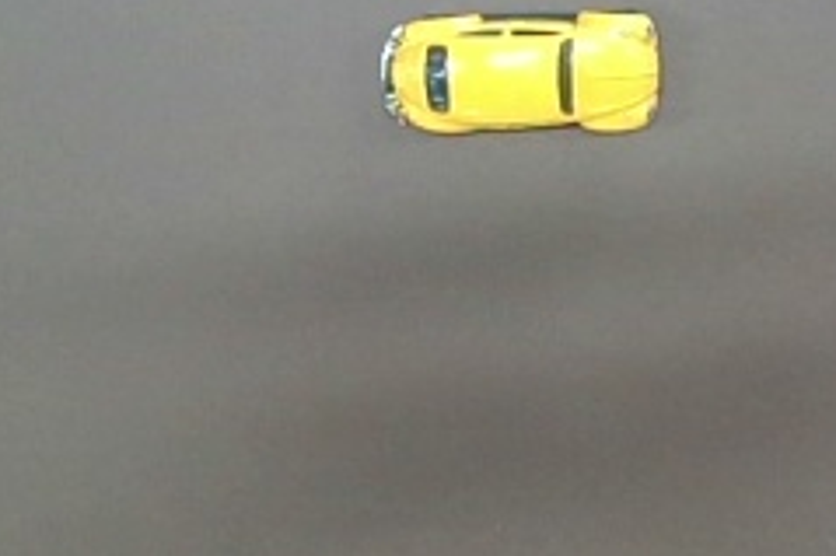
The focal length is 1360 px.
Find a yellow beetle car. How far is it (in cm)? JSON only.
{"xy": [505, 71], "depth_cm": 52.2}
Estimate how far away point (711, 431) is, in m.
0.59
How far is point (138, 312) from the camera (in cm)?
56.7
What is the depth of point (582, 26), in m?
0.54
